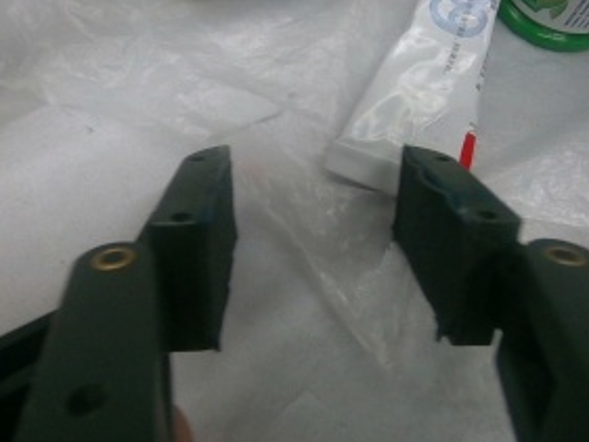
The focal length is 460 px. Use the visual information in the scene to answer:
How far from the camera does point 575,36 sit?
0.424 feet

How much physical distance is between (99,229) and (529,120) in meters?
0.112

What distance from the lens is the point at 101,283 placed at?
6.0 cm

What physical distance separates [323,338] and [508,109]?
0.259ft

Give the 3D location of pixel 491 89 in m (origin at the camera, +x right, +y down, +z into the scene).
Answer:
(0.054, -0.036, 0.124)

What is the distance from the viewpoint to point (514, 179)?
0.113 metres

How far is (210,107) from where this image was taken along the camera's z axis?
0.385 feet

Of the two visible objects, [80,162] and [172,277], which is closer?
[172,277]

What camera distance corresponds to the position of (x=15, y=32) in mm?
123

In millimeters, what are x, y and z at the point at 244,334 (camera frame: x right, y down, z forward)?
(-11, 24, 96)

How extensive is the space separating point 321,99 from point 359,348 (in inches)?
2.50

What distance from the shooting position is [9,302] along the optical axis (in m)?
0.095

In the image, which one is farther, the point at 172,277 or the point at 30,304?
the point at 30,304

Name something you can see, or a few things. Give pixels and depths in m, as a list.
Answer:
- green-based bottle (573, 1): 0.121 m
- white tube (420, 91): 0.114 m

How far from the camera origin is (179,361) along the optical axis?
93mm

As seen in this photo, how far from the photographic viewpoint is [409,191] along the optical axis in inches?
3.39

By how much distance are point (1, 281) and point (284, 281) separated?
61 millimetres
